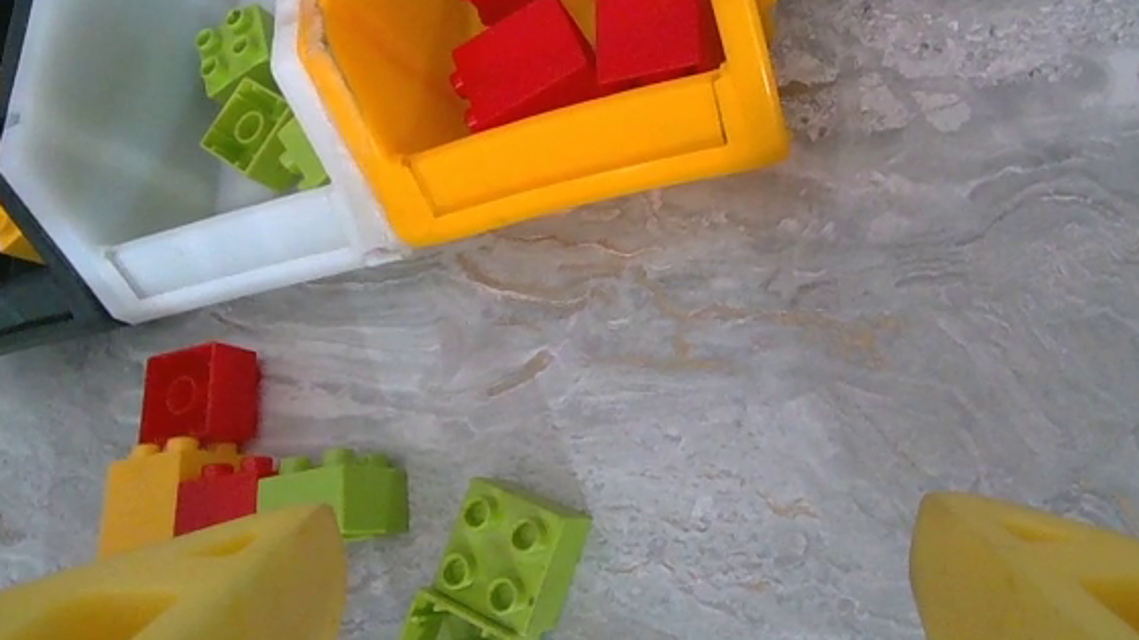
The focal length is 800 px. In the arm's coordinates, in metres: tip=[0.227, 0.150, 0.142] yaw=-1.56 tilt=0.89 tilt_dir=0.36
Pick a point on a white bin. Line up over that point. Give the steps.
White bin: at (129, 55)
Going straight down, the gripper lands at: (823, 544)
Error right in the image ≈ -0.228 m
Error up in the image ≈ 0.175 m
Image right, in the arm's axes = (cos(yaw), sin(yaw)) = (cos(-1.56), sin(-1.56)) = (0.011, -1.000)
Image up, in the arm's axes = (-sin(yaw), cos(yaw)) = (1.000, 0.011)
Move = error right * image right + error up * image up = -0.228 * (0.011, -1.000) + 0.175 * (1.000, 0.011) = (0.172, 0.230) m
Target = tip + move = (0.227, 0.150) + (0.172, 0.230) = (0.399, 0.380) m
Distance to move = sqrt(0.172^2 + 0.230^2) = 0.287 m
Already lined up (within 0.02 m)? 0.287 >= 0.02, so no
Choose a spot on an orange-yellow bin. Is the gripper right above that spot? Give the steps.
Orange-yellow bin: at (576, 147)
Going straight down, the gripper lands at: (823, 544)
Error right in the image ≈ -0.048 m
Error up in the image ≈ 0.104 m
Image right, in the arm's axes = (cos(yaw), sin(yaw)) = (cos(-1.56), sin(-1.56)) = (0.011, -1.000)
Image up, in the arm's axes = (-sin(yaw), cos(yaw)) = (1.000, 0.011)
Move = error right * image right + error up * image up = -0.048 * (0.011, -1.000) + 0.104 * (1.000, 0.011) = (0.103, 0.049) m
Target = tip + move = (0.227, 0.150) + (0.103, 0.049) = (0.330, 0.199) m
Distance to move = sqrt(0.103^2 + 0.049^2) = 0.114 m
Lined up (within 0.02 m)? 0.114 >= 0.02, so no
